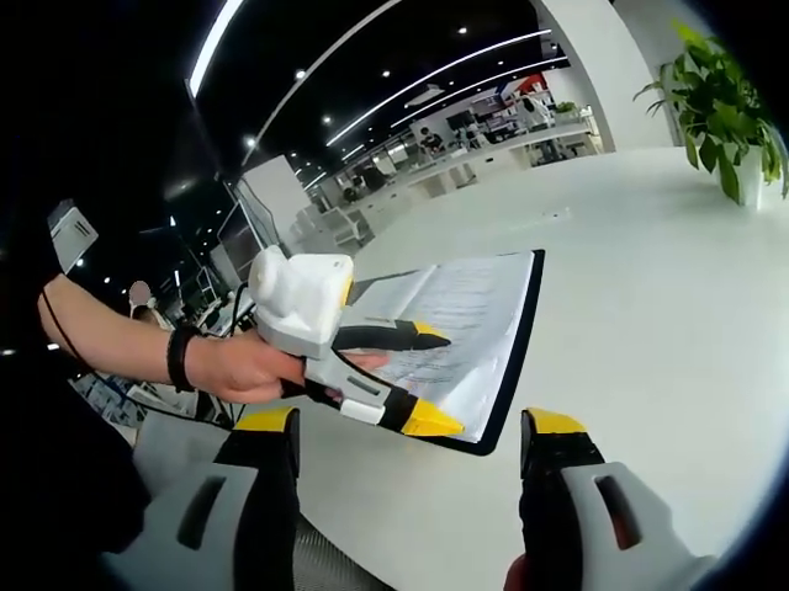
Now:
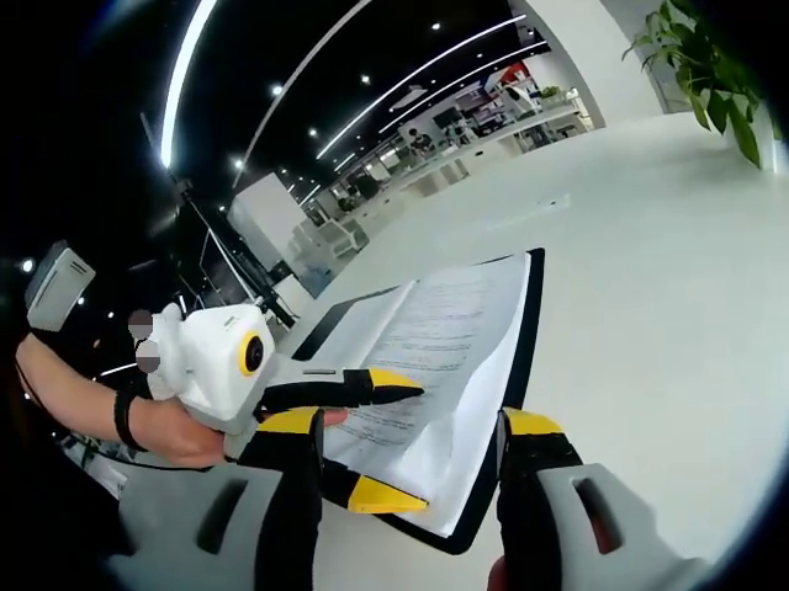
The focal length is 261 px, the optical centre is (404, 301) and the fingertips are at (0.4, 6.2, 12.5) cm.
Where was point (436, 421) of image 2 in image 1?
[464, 363]
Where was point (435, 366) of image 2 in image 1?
[459, 325]
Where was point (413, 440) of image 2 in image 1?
[450, 378]
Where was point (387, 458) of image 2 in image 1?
[430, 391]
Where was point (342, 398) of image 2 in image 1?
[390, 342]
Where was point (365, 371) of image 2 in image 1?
[410, 322]
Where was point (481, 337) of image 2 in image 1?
[495, 308]
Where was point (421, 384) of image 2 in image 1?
[449, 337]
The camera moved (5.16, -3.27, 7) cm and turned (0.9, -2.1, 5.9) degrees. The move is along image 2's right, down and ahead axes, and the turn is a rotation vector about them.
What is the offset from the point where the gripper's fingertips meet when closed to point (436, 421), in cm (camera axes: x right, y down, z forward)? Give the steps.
In image 1: (464, 363)
Lens distortion: too large to triangulate
Depth: about 17.9 cm
Right of the camera: about 2.4 cm
Down from the camera: about 9.0 cm
From the fingertips = (right, down, depth) - fingertips = (2.4, 9.0, 17.9) - (0.4, 6.2, 12.5) = (2.0, 2.8, 5.4) cm
Between the fingers? no
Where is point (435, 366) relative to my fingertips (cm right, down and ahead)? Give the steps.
In image 1: (459, 325)
Lens distortion: small
Without the rotation = (459, 325) rotated by (-0.9, 2.1, -5.9) degrees = (472, 323)
Disparity in y = 323 - 366 = -43 px
Pixels from centre = 323 - 301 = 22 px
Depth = (focal length * move down - pixels from centre * move ahead) / disparity = (261 * (-3.27) - 22 * 7) / (-43) = (-853.47 - 154) / (-43) = -1007.47 / (-43) = 23.4 cm
Right of the camera: about 2.9 cm
Down from the camera: about 6.0 cm
From the fingertips = (right, down, depth) - fingertips = (2.9, 6.0, 23.4) - (0.4, 6.2, 12.5) = (2.5, -0.2, 10.9) cm
Between the fingers? no
